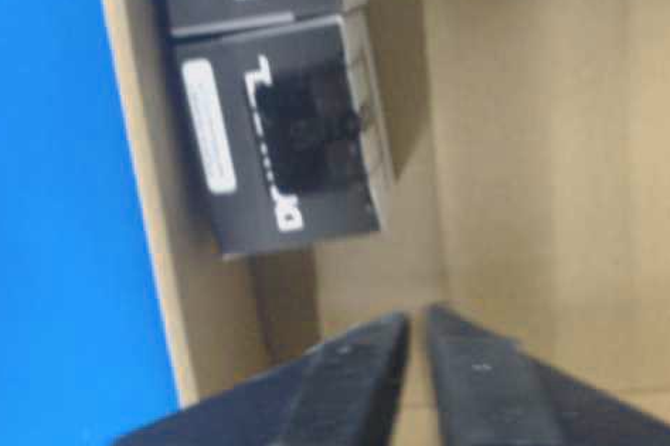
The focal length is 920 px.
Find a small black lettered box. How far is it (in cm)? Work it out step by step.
Pixel: (284, 99)
Endpoints: (269, 28), (309, 244)
Apparent size = √((309 − 269)² + (244 − 28)²) = 220 px
True size ≈ 5.9 cm
Distance from the camera = focal length × true size ÷ apparent size = 920 × 5.9 ÷ 220 = 24.7 cm
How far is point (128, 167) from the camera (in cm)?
31.0
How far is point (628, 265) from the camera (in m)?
0.307
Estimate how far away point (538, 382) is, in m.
0.109
